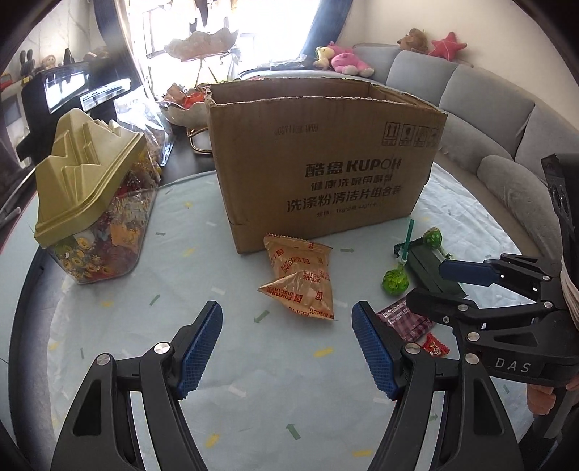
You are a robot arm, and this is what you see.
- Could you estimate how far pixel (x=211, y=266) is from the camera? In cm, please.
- 22.1cm
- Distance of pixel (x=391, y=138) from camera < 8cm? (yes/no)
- no
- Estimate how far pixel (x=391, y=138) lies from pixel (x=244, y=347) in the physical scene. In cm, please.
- 21.8cm
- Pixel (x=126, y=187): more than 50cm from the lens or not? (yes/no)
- no
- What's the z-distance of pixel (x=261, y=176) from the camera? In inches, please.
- 6.4in
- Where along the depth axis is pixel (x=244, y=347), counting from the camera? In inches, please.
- 6.5in
